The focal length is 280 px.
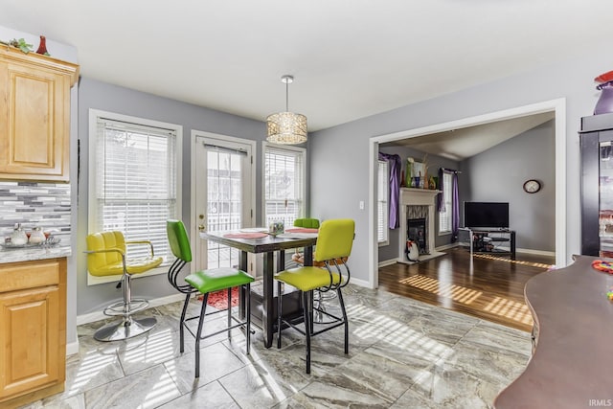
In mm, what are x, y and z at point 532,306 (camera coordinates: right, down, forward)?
(779, 354, 973)

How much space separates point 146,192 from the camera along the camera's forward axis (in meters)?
3.26

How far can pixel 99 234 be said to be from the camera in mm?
2783

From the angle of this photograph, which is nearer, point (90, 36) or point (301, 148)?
point (90, 36)

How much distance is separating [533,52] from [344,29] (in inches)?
65.3

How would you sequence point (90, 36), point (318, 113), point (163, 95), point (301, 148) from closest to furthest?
point (90, 36) < point (163, 95) < point (318, 113) < point (301, 148)

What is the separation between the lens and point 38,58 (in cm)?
191

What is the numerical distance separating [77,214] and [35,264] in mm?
979

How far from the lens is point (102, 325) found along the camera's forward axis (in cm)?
280

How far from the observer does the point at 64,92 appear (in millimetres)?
2012

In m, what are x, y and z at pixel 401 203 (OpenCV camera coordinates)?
(1.93, -0.02, 5.70)

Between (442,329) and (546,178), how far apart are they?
19.9 feet

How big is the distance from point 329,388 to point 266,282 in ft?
2.93

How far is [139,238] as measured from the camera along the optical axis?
127 inches

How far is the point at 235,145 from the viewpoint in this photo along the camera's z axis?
158 inches

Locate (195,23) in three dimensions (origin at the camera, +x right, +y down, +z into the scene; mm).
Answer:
(-786, -1287, 2004)

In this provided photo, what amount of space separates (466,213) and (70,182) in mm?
7535

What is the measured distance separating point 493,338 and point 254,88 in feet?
11.2

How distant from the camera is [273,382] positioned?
1.91 m

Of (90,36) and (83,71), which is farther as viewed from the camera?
(83,71)

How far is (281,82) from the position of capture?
2965mm

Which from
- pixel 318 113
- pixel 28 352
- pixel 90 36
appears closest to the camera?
pixel 28 352

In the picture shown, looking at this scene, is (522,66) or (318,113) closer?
(522,66)
